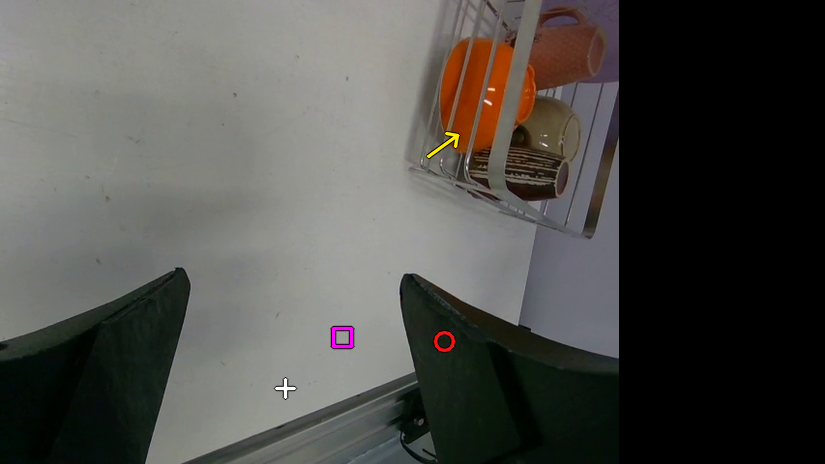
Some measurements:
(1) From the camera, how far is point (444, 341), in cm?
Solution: 10.1 centimetres
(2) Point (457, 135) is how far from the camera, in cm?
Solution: 37.9 centimetres
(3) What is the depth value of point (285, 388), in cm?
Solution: 34.6 centimetres
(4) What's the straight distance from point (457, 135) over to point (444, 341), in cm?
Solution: 32.8 centimetres
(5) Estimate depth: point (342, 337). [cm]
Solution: 38.4 centimetres
